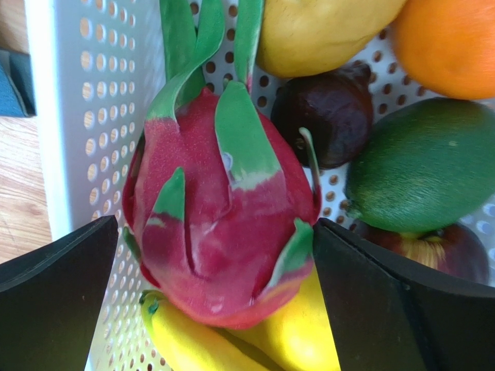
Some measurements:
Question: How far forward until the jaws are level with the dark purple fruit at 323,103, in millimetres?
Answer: ~47 millimetres

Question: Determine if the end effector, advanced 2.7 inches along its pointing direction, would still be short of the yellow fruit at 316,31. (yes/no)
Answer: No

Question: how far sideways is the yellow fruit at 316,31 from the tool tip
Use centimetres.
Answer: 4.3 centimetres to the right

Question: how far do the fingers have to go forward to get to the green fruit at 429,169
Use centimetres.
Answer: ~2.2 centimetres

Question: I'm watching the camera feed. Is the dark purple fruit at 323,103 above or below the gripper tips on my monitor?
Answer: Above

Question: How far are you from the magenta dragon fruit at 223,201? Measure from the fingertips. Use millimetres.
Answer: ~27 millimetres

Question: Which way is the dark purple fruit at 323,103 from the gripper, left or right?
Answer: Right

